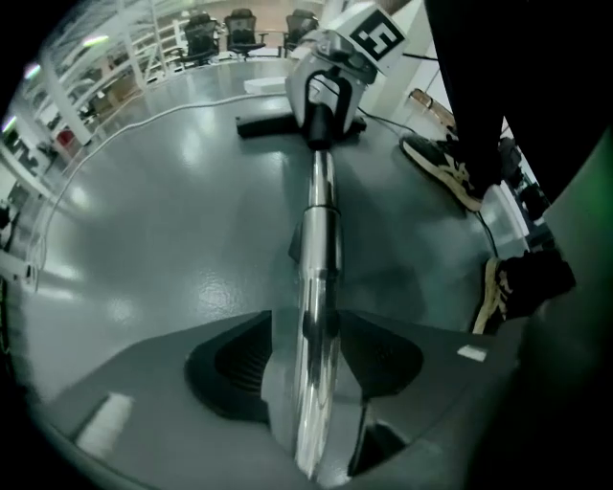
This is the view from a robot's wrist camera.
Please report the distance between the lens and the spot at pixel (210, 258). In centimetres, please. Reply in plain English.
The camera is separated from the spot at pixel (210, 258) by 13.2 centimetres.
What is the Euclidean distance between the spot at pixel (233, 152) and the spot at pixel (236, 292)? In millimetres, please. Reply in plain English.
As the crow flies, the spot at pixel (233, 152) to the spot at pixel (236, 292) is 209 millimetres.
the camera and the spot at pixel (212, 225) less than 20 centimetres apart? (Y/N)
Y
